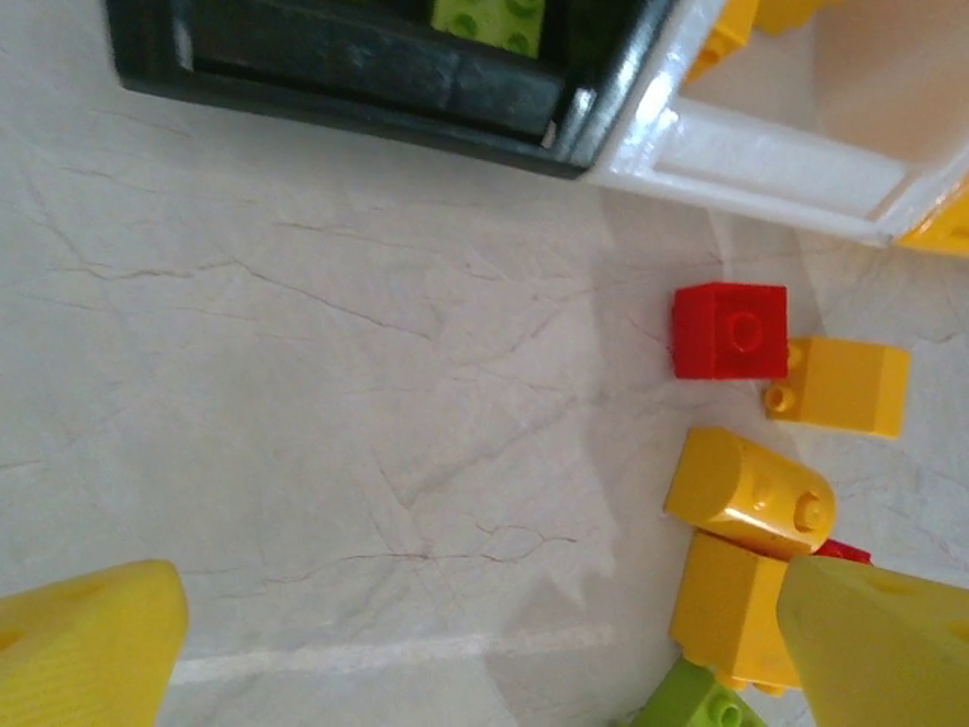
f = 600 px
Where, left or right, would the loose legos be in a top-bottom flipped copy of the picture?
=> Right.
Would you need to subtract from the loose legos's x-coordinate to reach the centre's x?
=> Yes.
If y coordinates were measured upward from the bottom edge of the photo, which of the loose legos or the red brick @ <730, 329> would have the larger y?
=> The red brick.
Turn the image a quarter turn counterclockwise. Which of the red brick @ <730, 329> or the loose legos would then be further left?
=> The red brick.
